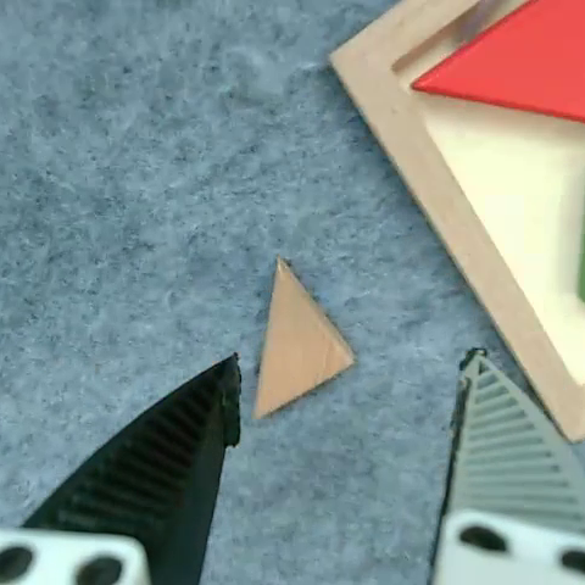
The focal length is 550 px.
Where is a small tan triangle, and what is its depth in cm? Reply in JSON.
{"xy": [295, 343], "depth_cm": 14.9}
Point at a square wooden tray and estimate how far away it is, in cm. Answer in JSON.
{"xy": [428, 184], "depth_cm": 13.2}
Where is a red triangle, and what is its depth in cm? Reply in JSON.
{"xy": [563, 61], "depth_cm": 12.0}
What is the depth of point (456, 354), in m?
0.157
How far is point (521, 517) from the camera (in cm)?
7.7
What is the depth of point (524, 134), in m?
0.134
